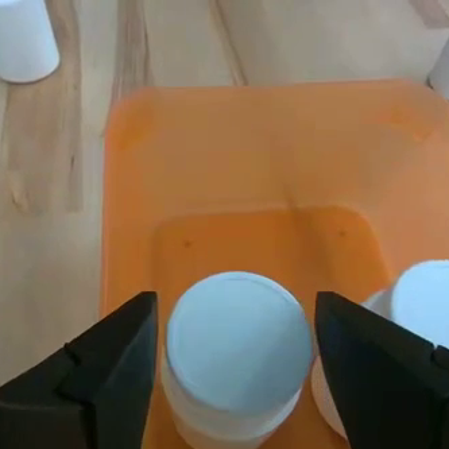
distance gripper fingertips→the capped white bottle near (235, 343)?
1.0 centimeters
